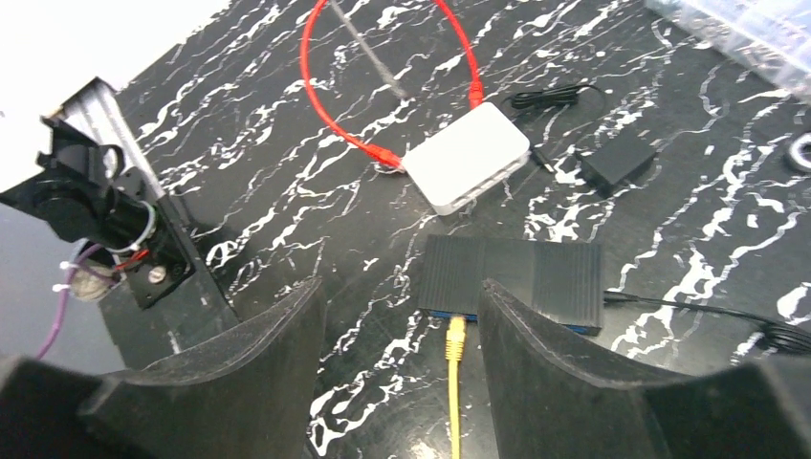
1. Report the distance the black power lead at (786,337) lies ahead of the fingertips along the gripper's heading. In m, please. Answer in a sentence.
For the fingertips to be even with the black power lead at (786,337), the arm must advance 0.041m.
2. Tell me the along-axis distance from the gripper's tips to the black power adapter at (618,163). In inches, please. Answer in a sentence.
Counting only the direction the gripper points, the black power adapter at (618,163) is ahead of the jaw tips by 7.0in.
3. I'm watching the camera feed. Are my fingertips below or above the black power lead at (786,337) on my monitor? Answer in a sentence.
The fingertips appear above the black power lead at (786,337) in the picture.
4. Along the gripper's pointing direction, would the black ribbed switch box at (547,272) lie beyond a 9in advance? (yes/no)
No.
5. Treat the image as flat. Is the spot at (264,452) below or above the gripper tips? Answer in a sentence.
In the image, the spot at (264,452) is below the gripper tips.
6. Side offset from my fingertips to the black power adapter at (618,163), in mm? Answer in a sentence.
Taken left-right from the claw, the black power adapter at (618,163) is located 185mm right.
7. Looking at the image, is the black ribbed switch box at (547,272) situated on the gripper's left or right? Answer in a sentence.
With the gripper as reference, the black ribbed switch box at (547,272) sits to the right.
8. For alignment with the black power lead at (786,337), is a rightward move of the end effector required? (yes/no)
Yes.
